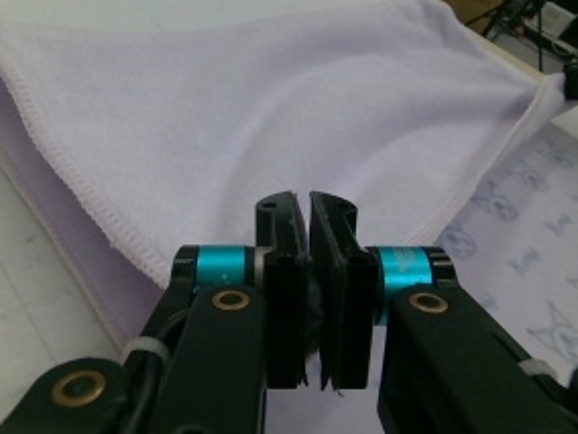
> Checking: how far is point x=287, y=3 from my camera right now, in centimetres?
36.8 cm
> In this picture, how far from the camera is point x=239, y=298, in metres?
0.072 m
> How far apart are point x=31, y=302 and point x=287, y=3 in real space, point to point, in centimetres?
32.3 cm
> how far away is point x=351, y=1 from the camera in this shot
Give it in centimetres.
42.6 cm
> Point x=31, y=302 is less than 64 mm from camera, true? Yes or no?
no
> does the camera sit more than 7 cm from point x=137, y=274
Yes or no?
yes
